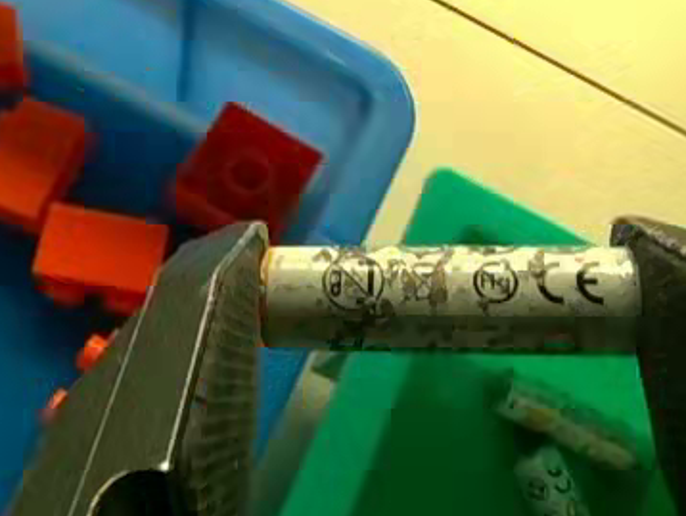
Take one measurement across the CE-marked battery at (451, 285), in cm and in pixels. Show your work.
True size ~ 1.3 cm
Endpoints: (451, 246), (451, 348)
Size in the image = 348 - 246 = 102 px
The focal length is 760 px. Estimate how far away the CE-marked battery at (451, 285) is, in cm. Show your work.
Depth = focal length * true size / size in the image = 760 * 1.3 / 102 = 9.7 cm
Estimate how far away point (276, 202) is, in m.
0.199
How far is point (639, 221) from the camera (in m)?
0.096
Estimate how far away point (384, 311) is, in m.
0.095
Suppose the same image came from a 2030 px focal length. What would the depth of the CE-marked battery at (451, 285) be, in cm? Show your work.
Depth = focal length * true size / size in the image = 2030 * 1.3 / 102 = 25.9 cm
